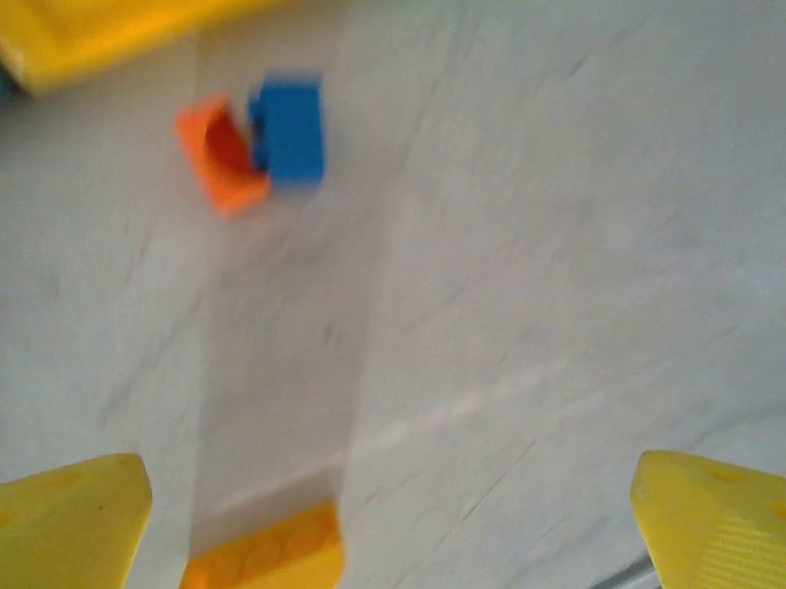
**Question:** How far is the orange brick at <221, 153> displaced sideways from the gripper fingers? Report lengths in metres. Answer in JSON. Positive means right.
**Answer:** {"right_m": -0.054}

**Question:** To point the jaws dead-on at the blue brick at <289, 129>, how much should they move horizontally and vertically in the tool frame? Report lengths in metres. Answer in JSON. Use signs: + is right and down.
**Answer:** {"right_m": -0.033, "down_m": -0.052}

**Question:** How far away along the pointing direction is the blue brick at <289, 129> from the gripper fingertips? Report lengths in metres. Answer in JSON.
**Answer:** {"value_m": 0.099}

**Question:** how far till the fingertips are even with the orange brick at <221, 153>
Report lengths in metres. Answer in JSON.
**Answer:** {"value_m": 0.094}

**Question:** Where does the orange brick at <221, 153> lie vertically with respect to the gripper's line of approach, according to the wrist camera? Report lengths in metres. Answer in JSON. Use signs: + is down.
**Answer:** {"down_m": -0.045}

